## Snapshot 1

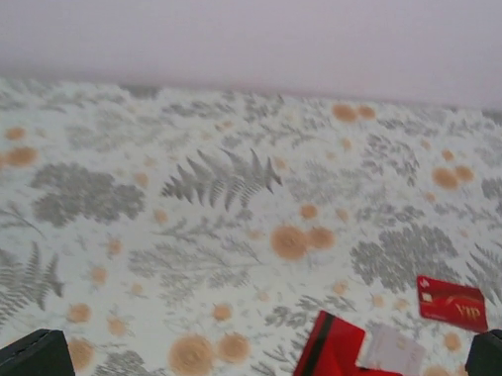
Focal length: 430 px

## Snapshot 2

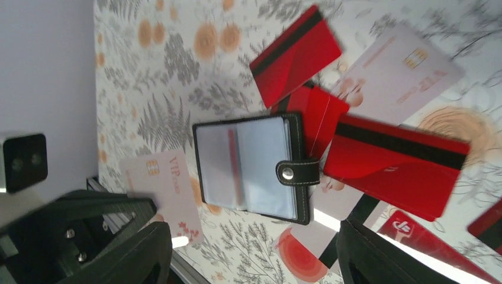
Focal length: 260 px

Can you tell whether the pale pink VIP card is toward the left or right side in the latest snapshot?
Right.
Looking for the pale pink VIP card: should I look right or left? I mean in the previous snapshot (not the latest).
Right.
